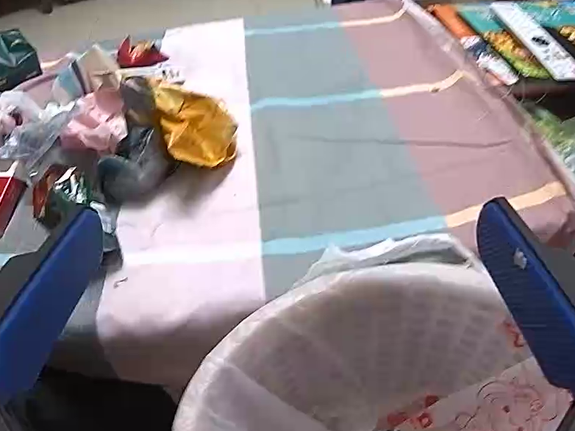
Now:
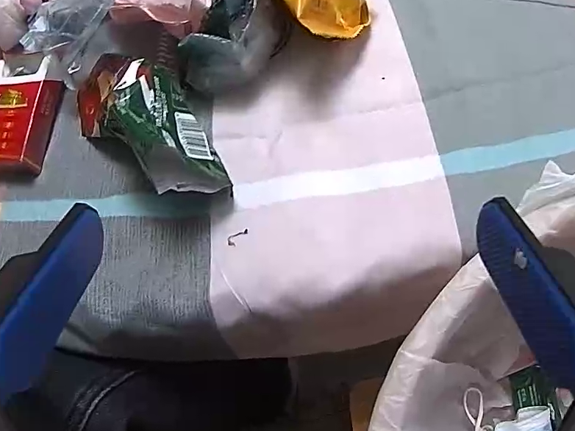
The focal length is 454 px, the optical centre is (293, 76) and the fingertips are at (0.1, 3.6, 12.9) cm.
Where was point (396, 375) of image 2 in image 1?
[203, 370]
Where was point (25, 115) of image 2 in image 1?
out of view
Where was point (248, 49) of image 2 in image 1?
[143, 168]
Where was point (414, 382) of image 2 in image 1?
[214, 375]
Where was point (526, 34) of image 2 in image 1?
[352, 164]
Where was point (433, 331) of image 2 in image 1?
[231, 344]
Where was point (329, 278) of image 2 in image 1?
[173, 310]
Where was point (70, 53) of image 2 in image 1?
[31, 161]
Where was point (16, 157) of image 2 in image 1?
out of view
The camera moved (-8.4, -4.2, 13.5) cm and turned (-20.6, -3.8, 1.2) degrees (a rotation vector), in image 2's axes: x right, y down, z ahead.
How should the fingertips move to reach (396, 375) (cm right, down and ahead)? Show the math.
Same point in image 1: (203, 370)
Lens distortion: significant, but it mostly cancels in the depth
Corrected for the turn = (203, 370) rotated by (20.6, 3.8, -1.2) degrees = (248, 175)
Parallax in y = 175 - 375 = -200 px
Pixels from centre = 175 - 76 = 99 px
Depth = (focal length · move down - pixels from centre · move ahead) / parallax = (454 · (-4.2) - 99 · 13.5) / (-200) = (-1906.8 - 1336.5) / (-200) = -3243.3 / (-200) = 16.2 cm
Right of the camera ≈ 4.5 cm
Down from the camera ≈ 13.0 cm
Offset = (right, down, depth) - fingertips = (4.5, 13.0, 16.2) - (0.1, 3.6, 12.9) = (4.4, 9.4, 3.3) cm
If I closed now, would that point be between the fingertips? no
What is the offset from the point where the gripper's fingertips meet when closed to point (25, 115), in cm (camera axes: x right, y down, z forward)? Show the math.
Same point in image 1: out of view, so can't triangulate
Estimated depth ≈ 27.6 cm
Right of the camera ≈ -18.7 cm
Down from the camera ≈ 2.8 cm
Offset = (right, down, depth) - fingertips = (-18.7, 2.8, 27.6) - (0.1, 3.6, 12.9) = (-18.8, -0.8, 14.7) cm
If I closed now, would that point be between the fingertips? no
